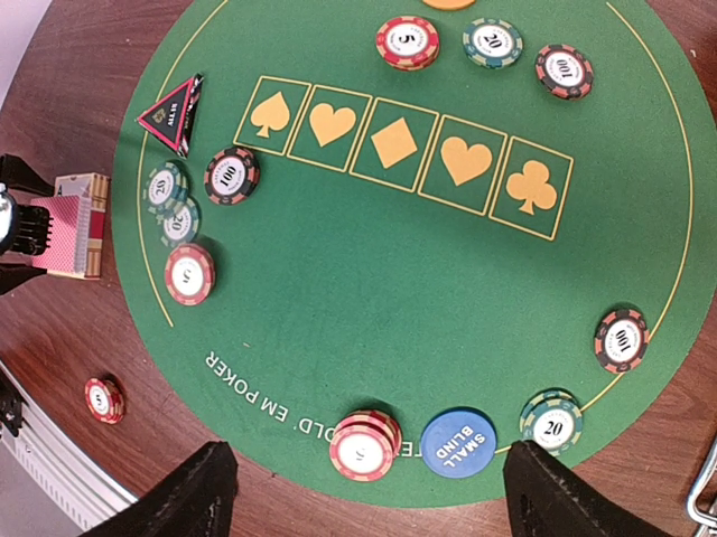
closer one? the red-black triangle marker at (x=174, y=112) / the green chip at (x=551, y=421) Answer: That would be the green chip.
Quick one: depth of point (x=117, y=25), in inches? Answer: Close to 11.5 inches.
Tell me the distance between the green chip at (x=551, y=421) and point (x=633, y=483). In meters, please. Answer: Around 0.100 meters, point to point.
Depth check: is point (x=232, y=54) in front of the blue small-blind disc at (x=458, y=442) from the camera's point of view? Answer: No
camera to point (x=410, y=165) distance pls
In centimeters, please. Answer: 22.8 centimeters.
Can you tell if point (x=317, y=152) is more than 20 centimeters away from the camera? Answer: Yes
